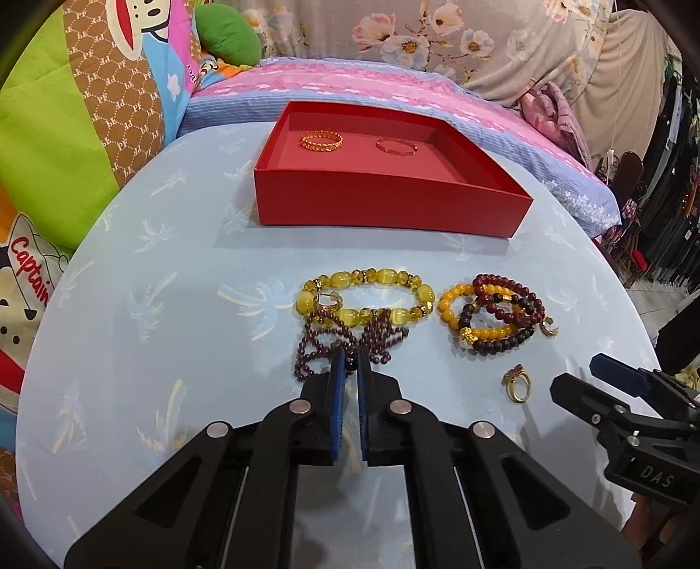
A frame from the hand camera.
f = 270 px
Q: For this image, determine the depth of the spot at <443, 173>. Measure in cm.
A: Its depth is about 30.9cm.
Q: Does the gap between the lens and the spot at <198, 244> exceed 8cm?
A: Yes
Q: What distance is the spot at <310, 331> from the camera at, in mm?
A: About 149mm from the camera.
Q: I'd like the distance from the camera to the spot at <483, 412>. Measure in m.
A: The depth is 0.128m.
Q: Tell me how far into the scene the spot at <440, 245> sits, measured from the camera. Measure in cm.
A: It's 21.3cm away.
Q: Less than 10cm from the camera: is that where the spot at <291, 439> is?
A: Yes
